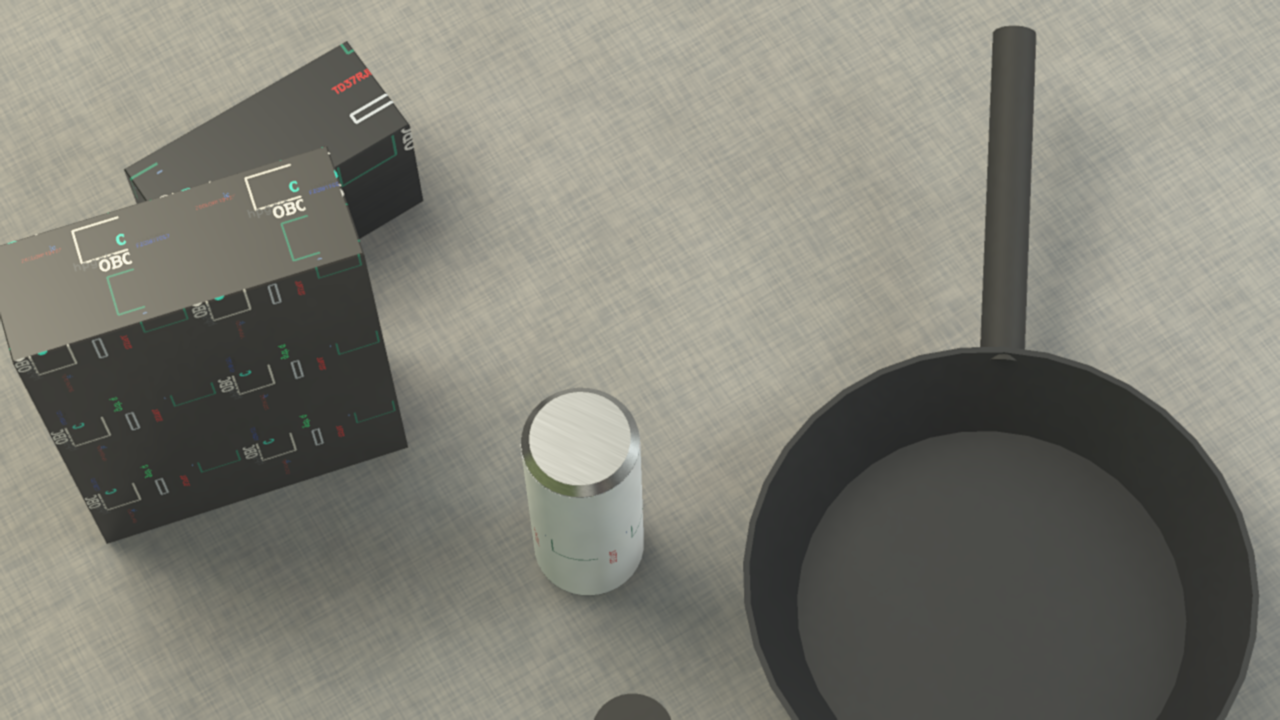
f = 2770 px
Say the depth of the pan seen at (999, 522).
around 4.4 ft
Note to self: check how much farther the surface at (555, 120) is from the camera than the can seen at (584, 490).
around 0.8 ft
Length of the straight line joining the surface at (505, 682) and the surface at (1007, 279)?
around 1.0 ft
Compute the depth of the box seen at (203, 344) in camera coordinates.
around 4.0 ft
I'd like the distance from the camera to the surface at (247, 444).
around 4.3 ft
Range to the surface at (1007, 279)?
around 4.4 ft
How far from the can seen at (584, 490) is the box seen at (203, 344)?
around 0.6 ft
